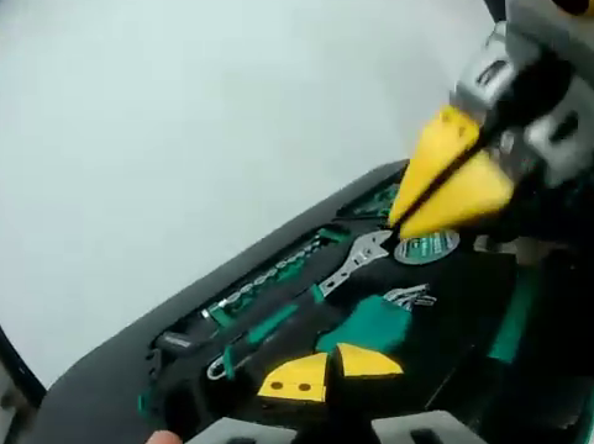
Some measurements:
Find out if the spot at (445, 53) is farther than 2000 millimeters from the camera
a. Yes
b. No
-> b
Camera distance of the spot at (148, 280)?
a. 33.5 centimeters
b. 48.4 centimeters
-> b
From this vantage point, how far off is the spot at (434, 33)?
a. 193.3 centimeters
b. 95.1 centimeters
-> b
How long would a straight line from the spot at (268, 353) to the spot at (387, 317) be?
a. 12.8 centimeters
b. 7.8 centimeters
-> b
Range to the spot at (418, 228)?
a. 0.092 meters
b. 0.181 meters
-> a
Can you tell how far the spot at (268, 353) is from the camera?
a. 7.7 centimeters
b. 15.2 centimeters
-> b
